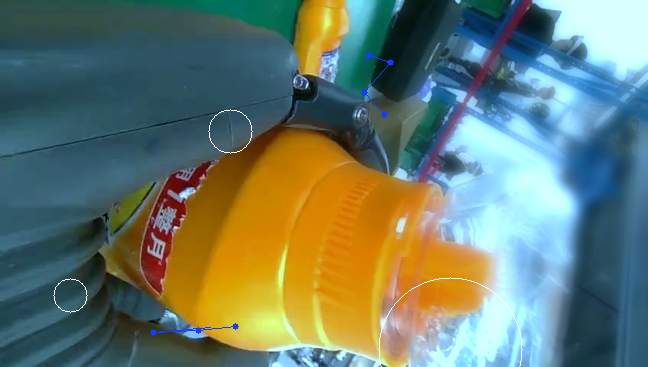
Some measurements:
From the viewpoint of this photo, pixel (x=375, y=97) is 893 mm away.
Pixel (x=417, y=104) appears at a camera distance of 927 mm.
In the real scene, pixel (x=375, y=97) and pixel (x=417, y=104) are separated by 129 mm, point to point.
